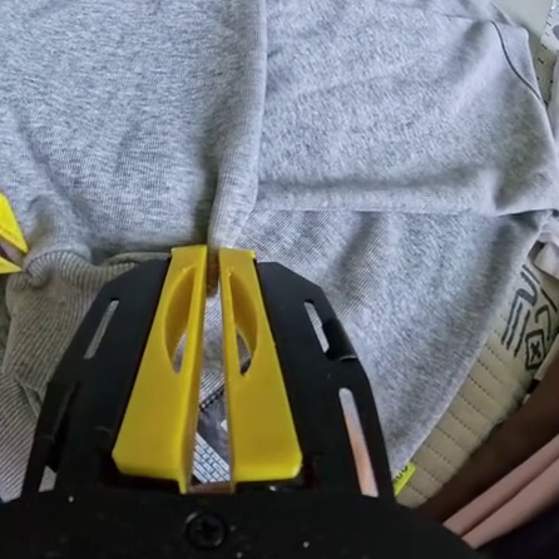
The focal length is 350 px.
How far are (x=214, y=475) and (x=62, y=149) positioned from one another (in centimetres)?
20.0

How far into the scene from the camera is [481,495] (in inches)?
7.85

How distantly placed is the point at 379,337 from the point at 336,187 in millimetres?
98

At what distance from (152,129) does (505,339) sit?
0.31 metres

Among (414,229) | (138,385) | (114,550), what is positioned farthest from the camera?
(414,229)

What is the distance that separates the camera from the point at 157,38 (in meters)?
0.21

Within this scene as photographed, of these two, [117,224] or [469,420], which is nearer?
[117,224]

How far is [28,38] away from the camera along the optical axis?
17.1cm

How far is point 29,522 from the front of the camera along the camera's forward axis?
3.9 centimetres

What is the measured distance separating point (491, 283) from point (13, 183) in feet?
1.09

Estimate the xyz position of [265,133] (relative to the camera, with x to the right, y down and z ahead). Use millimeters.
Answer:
(-7, -98, 225)

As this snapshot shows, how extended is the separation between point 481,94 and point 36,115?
0.39m

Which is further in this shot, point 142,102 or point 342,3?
point 342,3

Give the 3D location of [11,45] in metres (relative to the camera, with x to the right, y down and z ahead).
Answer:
(-0.179, -0.163, 0.162)

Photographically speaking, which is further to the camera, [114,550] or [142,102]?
[142,102]

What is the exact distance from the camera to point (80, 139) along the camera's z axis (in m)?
0.17

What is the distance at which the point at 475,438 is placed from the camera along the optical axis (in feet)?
0.80

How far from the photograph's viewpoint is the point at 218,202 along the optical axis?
0.18 m

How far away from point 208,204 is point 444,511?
0.26m

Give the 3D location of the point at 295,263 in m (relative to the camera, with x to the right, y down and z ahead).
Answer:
(0.010, -0.009, 0.213)

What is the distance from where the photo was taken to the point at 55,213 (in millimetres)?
161

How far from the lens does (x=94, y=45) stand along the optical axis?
0.20 meters

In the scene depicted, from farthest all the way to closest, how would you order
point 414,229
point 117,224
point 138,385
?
point 414,229 → point 117,224 → point 138,385
